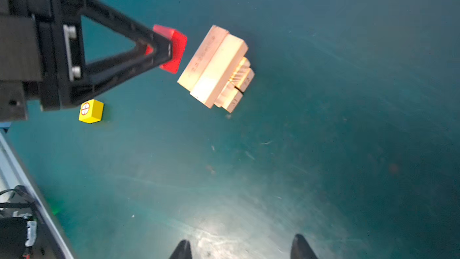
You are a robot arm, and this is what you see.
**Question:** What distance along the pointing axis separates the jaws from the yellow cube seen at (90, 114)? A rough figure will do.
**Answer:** 26cm

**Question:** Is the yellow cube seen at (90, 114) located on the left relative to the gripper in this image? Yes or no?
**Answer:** yes

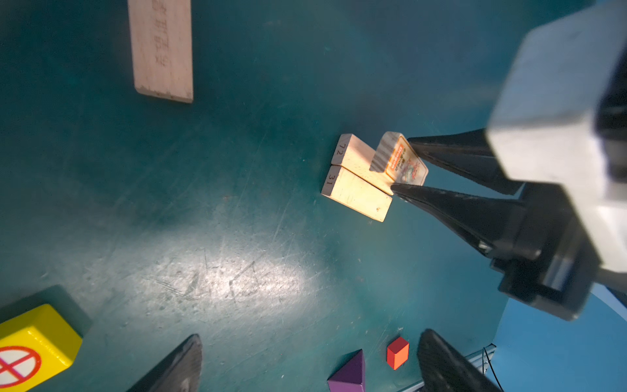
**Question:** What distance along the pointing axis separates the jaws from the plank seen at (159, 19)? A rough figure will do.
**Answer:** 7cm

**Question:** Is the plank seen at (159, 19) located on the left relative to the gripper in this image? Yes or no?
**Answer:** yes

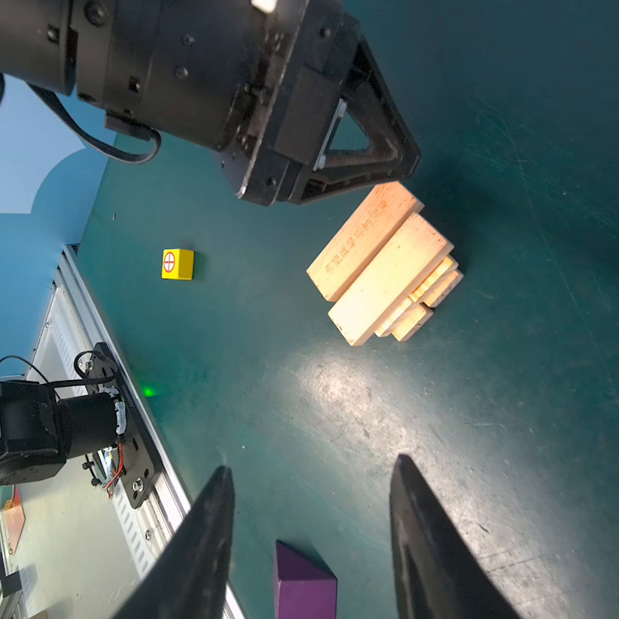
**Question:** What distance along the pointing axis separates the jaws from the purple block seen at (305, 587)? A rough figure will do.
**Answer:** 6cm

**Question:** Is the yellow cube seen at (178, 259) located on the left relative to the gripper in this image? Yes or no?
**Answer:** yes

